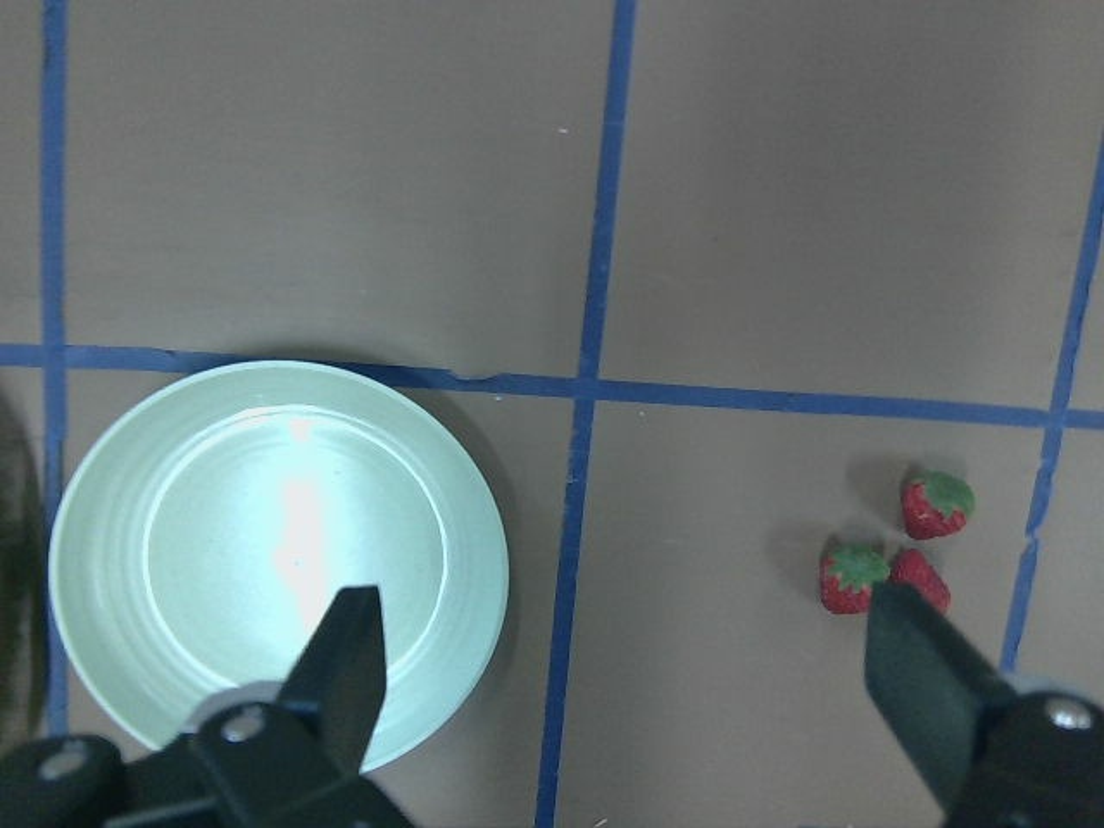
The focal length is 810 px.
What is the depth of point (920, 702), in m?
0.123
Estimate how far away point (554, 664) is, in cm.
40.5
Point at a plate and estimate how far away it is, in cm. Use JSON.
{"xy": [263, 487], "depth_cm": 36.7}
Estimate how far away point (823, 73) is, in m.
0.362
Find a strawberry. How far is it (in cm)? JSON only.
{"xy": [853, 568], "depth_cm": 38.3}
